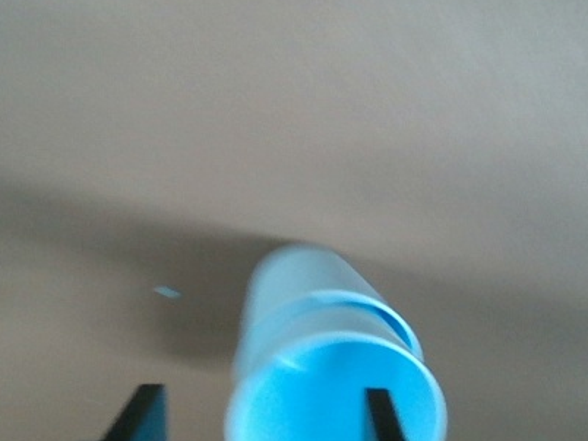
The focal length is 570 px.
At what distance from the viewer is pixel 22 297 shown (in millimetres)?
287

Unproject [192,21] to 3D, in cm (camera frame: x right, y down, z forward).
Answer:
(-4.6, -9.0, 25.7)

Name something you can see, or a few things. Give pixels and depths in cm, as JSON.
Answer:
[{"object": "stacked light-blue plastic cups", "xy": [322, 412], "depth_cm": 22.3}]

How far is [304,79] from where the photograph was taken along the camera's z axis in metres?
0.269

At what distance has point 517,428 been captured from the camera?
13.50 inches

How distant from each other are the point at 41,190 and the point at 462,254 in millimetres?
217

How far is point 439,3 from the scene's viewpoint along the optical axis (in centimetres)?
26.4

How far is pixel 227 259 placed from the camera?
292 millimetres

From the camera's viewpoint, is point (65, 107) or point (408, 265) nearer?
point (65, 107)

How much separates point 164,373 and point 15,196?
119 millimetres

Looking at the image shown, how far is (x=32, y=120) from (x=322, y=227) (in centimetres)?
14.7

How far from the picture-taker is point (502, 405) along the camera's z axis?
13.25 inches

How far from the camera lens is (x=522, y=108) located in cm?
28.4

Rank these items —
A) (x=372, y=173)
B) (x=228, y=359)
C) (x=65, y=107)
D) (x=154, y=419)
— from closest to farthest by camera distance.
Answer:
1. (x=154, y=419)
2. (x=65, y=107)
3. (x=372, y=173)
4. (x=228, y=359)

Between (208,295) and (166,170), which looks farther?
(208,295)

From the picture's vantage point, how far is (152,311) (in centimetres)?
29.7

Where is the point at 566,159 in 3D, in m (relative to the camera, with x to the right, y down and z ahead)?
(0.143, -0.032, 0.294)

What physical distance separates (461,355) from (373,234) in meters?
0.093
